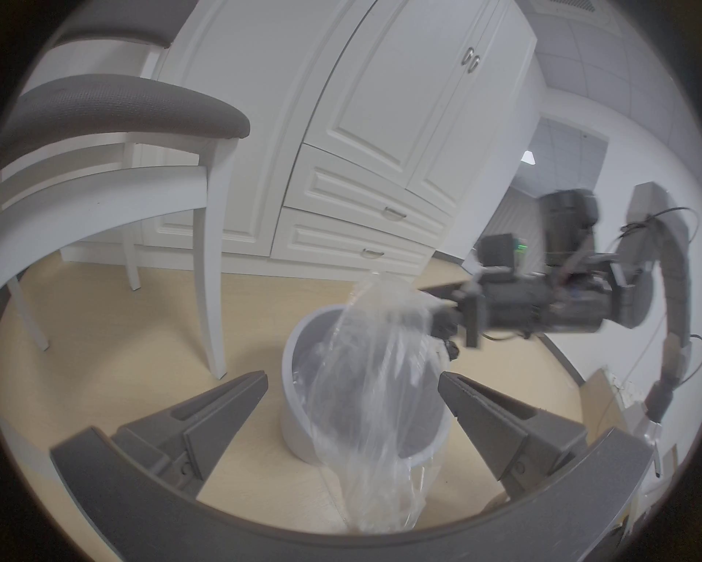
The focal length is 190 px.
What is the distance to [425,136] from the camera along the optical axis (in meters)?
0.527

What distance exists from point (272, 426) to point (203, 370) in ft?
0.603

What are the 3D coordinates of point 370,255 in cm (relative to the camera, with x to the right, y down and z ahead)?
(8.1, -11.1, 78.1)

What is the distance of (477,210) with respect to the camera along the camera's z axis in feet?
5.880

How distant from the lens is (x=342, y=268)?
0.777m

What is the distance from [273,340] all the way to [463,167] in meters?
0.975

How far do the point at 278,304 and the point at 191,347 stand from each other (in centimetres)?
27.4

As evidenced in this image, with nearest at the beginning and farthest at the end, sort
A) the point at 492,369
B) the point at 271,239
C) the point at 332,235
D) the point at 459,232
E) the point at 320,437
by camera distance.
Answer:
the point at 320,437 → the point at 271,239 → the point at 332,235 → the point at 492,369 → the point at 459,232

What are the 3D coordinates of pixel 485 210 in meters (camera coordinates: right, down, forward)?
(1.560, -0.829, 1.846)

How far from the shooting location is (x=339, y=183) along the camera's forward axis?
52.9cm

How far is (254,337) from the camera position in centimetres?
43.8

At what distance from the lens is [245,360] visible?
380 mm

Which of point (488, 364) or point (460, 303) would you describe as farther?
point (488, 364)

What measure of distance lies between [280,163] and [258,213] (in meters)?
0.154

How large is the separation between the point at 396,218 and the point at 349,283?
1.097 feet

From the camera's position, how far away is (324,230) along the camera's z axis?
24.39 inches

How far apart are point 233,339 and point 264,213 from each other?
352 millimetres

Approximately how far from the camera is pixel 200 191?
13.4cm

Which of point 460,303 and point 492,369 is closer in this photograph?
point 460,303

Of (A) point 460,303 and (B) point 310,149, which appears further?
(B) point 310,149

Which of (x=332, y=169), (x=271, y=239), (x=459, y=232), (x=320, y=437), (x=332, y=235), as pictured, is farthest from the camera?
(x=459, y=232)

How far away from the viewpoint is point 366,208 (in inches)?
24.54

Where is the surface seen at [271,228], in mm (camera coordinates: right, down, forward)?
(-240, -160, 539)
